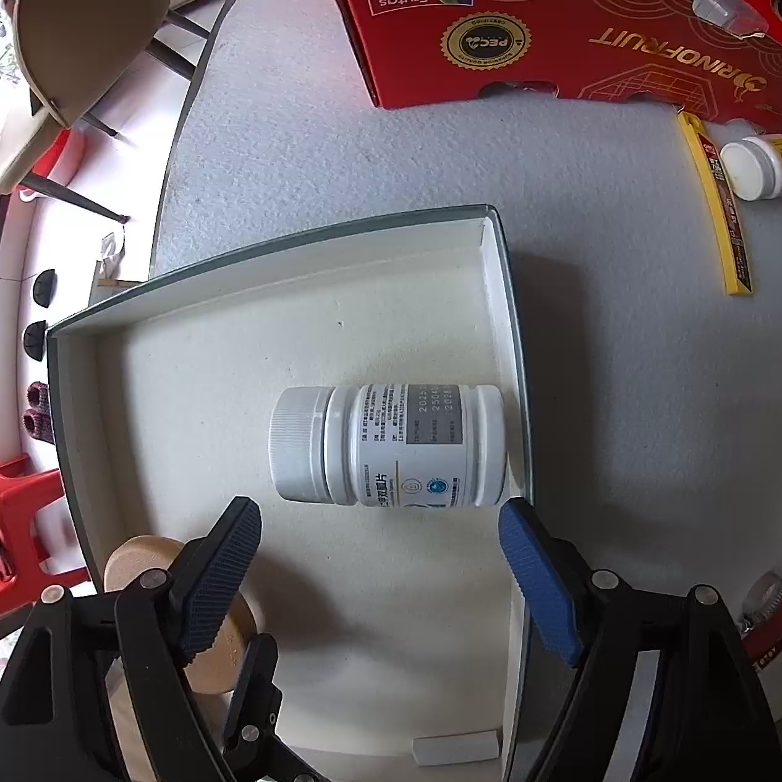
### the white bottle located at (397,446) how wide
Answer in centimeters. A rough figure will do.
A grasp on the white bottle located at (397,446) requires a jaw opening of about 4 cm.

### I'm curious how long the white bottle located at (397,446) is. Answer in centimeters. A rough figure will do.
At its longest, the white bottle located at (397,446) measures roughly 7 cm.

